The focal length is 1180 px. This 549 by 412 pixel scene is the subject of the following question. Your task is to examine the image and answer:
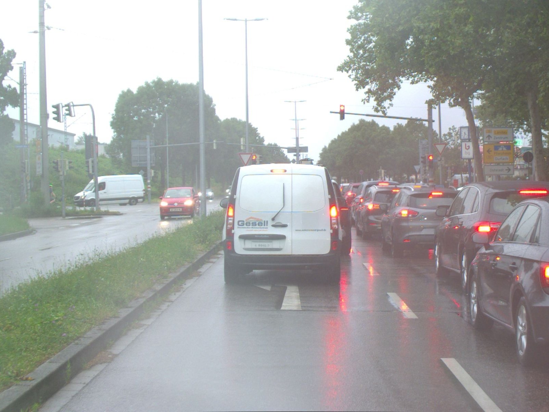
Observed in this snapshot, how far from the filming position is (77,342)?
9923mm

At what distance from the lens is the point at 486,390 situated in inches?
351

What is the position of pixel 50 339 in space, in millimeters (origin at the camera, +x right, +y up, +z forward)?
(-1812, -1070, 9567)

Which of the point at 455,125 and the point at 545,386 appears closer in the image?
the point at 545,386

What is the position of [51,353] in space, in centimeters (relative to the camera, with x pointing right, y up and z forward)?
(-178, -117, 942)

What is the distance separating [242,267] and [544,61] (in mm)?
25999

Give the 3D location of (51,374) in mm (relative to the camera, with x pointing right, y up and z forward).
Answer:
(-1613, -1209, 8526)

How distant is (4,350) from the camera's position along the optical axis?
885 cm

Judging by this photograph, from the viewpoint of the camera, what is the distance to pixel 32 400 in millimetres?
7630

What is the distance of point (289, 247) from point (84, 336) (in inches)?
276

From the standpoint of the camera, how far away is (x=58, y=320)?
33.3ft

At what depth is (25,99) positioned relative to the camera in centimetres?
4400

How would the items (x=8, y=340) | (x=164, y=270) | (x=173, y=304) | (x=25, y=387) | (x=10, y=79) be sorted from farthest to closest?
(x=10, y=79), (x=164, y=270), (x=173, y=304), (x=8, y=340), (x=25, y=387)

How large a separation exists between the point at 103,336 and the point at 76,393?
6.70 ft

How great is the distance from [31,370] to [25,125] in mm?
38387

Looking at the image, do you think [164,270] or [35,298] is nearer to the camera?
[35,298]

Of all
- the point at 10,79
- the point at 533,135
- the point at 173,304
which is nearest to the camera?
the point at 173,304

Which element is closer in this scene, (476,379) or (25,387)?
(25,387)

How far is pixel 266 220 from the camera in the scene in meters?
17.0

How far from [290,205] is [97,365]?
25.1 ft

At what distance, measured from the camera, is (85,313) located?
37.9 feet

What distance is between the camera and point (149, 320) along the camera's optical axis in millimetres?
12884

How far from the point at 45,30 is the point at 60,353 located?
58.3 meters
